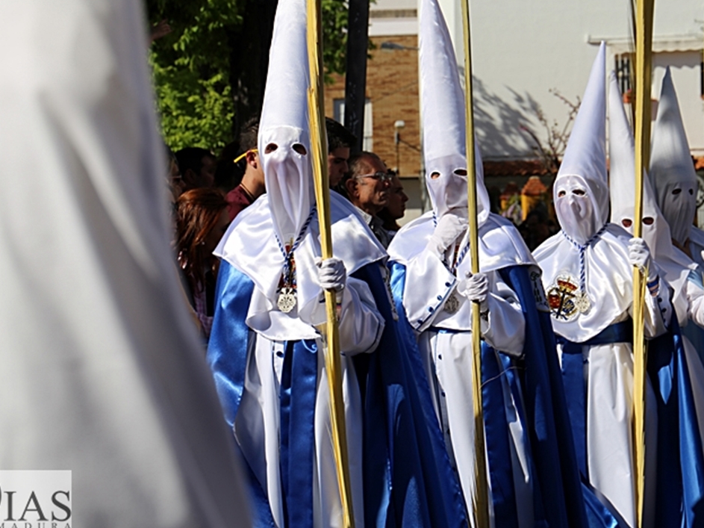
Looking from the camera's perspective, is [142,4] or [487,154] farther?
[487,154]

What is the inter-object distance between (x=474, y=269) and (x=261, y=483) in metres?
1.46

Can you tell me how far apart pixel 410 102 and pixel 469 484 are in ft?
186

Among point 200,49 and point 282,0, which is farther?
point 200,49

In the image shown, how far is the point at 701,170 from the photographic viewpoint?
42.9 meters

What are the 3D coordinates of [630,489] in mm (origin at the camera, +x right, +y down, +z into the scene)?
(1294, 1048, 11632)

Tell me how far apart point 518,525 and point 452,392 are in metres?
0.64

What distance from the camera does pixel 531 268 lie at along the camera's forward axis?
418 inches

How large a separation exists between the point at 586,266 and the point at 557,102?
35.7 m

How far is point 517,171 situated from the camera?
4767 cm

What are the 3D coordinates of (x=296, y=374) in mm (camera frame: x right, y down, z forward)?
(-189, 379, 8578)

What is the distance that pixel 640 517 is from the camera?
1078cm

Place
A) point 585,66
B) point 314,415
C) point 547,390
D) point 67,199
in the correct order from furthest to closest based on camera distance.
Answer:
point 585,66 → point 547,390 → point 314,415 → point 67,199

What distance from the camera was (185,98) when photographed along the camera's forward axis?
45.5 m

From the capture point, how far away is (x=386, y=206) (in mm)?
12774

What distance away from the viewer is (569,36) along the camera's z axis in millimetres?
46891

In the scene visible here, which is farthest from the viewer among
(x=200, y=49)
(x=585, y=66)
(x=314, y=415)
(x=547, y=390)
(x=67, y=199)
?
(x=585, y=66)

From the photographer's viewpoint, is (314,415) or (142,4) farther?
(314,415)

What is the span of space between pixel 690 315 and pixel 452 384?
2.27 meters

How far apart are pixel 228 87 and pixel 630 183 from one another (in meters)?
28.0

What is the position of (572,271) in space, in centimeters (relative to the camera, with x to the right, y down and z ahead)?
(107, 4, 1215)

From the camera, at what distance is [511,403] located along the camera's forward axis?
1046 centimetres

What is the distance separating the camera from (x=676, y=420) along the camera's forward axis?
11.9m
